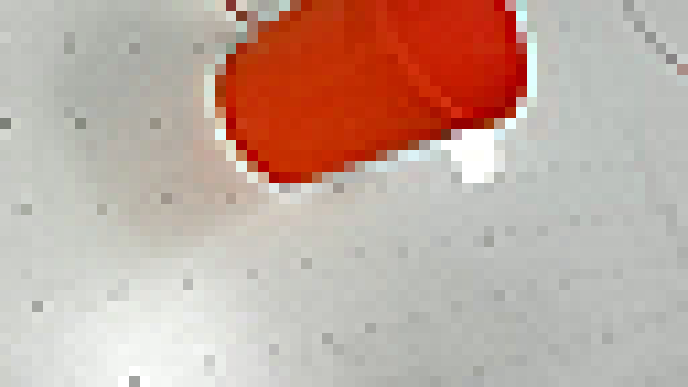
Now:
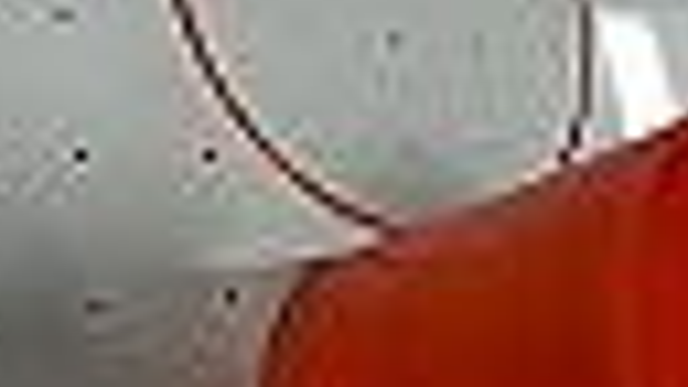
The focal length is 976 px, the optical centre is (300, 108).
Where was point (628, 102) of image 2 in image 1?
out of view
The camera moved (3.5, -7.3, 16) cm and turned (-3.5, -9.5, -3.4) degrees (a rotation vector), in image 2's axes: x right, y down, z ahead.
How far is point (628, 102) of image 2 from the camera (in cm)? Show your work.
In image 1: out of view, so can't triangulate
Depth by eye: about 25.3 cm
